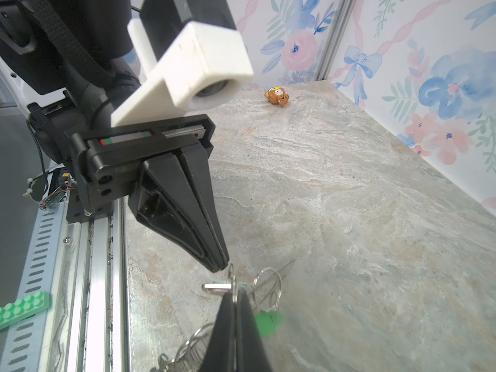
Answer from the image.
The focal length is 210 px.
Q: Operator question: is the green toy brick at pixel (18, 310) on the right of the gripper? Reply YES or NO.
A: NO
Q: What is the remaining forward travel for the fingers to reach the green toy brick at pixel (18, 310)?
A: I'd say 10.3 centimetres.
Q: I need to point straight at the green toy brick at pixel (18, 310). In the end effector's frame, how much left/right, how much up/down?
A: Go 27.5 centimetres to the left and 15.8 centimetres down.
